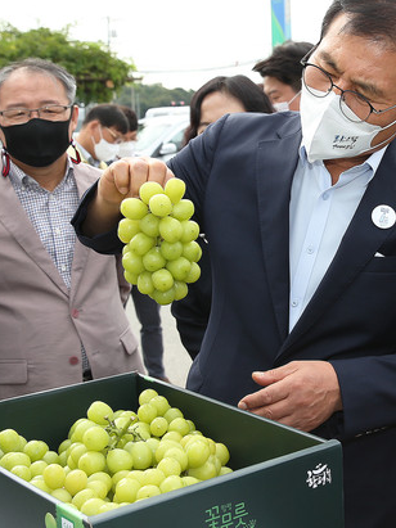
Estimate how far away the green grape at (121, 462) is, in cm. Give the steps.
Edges: (105, 461), (133, 461)
Real size: about 5.0 cm
Apparent size = 133 - 105 = 28 px
Focal length: about 700 px
Depth = focal length * real size / apparent size = 700 * 5.0 / 28 = 125.0 cm
